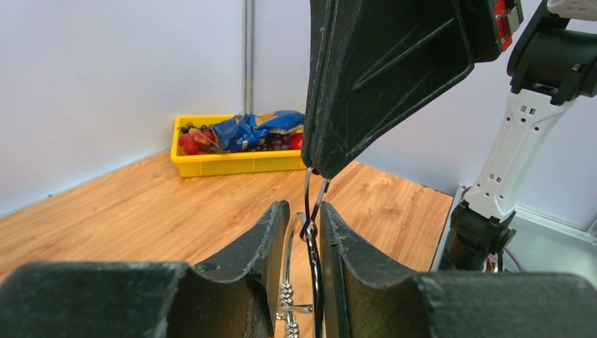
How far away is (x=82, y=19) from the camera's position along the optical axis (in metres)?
0.590

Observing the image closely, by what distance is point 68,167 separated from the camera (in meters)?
0.658

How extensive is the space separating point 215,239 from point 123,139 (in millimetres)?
390

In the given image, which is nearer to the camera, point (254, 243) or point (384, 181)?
point (254, 243)

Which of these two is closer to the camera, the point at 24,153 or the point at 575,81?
the point at 575,81

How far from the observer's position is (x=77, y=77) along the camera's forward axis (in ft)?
2.020

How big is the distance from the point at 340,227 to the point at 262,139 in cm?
67.6

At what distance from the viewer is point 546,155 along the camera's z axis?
0.684 meters

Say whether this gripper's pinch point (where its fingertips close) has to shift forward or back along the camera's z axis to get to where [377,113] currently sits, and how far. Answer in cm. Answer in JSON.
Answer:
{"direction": "back", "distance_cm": 2.2}

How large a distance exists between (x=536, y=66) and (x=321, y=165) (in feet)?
1.270

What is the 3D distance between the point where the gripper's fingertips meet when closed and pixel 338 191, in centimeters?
60.1

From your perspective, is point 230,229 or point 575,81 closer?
point 575,81

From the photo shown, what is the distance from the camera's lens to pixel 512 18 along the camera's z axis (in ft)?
0.400

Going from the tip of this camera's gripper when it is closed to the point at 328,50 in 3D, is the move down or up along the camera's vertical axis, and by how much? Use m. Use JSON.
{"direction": "up", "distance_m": 0.065}

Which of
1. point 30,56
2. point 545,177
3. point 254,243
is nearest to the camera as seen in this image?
point 254,243

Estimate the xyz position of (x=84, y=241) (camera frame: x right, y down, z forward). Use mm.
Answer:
(-389, 122, 532)

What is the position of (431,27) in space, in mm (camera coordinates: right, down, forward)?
(53, -59, 124)

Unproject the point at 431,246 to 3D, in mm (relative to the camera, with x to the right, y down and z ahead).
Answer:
(256, 151, 610)

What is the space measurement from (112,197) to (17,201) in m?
0.169

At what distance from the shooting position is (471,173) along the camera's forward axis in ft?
2.594

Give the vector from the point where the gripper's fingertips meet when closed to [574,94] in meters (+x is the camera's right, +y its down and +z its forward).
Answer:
(0.317, -0.109, 0.202)

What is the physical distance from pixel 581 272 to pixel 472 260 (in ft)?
0.879

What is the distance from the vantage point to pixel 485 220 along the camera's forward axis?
47.4 centimetres

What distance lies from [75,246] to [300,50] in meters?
0.733

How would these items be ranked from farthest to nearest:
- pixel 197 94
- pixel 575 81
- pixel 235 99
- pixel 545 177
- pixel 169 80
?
pixel 235 99 → pixel 197 94 → pixel 169 80 → pixel 545 177 → pixel 575 81

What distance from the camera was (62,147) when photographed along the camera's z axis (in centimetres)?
63.6

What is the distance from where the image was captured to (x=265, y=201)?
678mm
